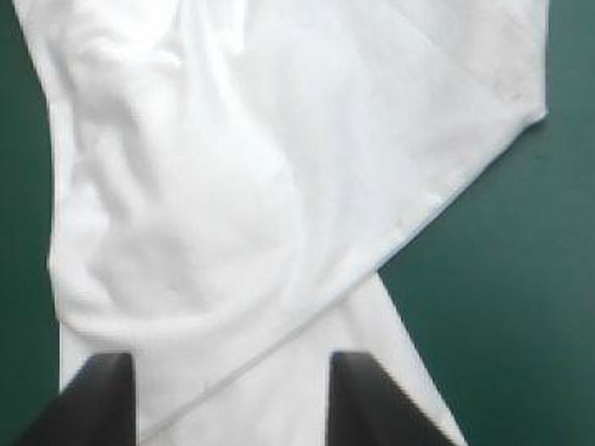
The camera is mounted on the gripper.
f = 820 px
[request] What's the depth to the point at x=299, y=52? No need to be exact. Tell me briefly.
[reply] Its depth is about 39 cm.
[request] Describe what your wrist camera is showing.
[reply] A rumpled, partly folded piece of white cloth, possibly a garment, lies on a dark green surface, with my two dark gripper fingers at the bottom of the view.
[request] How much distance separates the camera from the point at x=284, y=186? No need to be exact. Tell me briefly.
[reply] I'd say 38 cm.
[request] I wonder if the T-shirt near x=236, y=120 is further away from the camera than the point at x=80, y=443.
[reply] yes
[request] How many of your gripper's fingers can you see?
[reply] Two
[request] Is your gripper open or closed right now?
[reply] Open
